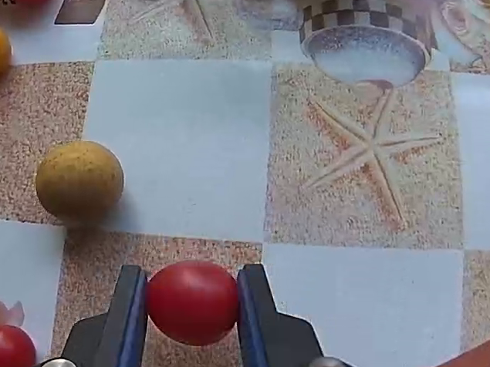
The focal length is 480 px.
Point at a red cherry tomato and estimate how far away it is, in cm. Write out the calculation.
Position in the image: (190, 297)
Edge pixels: (192, 260), (192, 345)
Size in pixels = 345 - 260 = 85 px
Actual size: about 2.1 cm
Depth = focal length * actual size / size in pixels = 480 * 2.1 / 85 = 11.9 cm
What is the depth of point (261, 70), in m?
0.162
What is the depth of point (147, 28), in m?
0.175
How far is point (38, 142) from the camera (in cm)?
16.8
